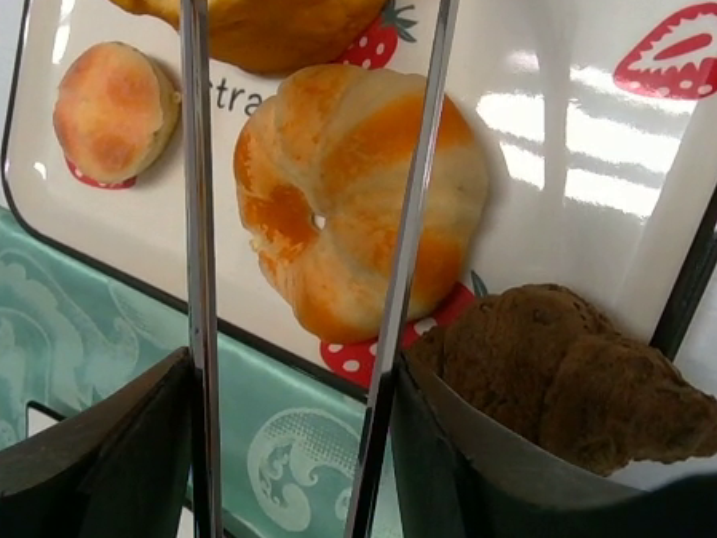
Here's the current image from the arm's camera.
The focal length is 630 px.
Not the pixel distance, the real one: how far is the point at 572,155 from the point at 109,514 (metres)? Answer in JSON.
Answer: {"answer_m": 0.201}
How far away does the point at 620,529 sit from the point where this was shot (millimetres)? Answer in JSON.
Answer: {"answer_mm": 43}
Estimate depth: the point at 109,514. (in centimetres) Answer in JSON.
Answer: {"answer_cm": 8.2}
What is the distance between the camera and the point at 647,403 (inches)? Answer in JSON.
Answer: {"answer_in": 6.6}
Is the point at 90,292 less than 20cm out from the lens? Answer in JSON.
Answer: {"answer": false}
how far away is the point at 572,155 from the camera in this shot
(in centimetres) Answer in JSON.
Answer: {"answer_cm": 23.2}
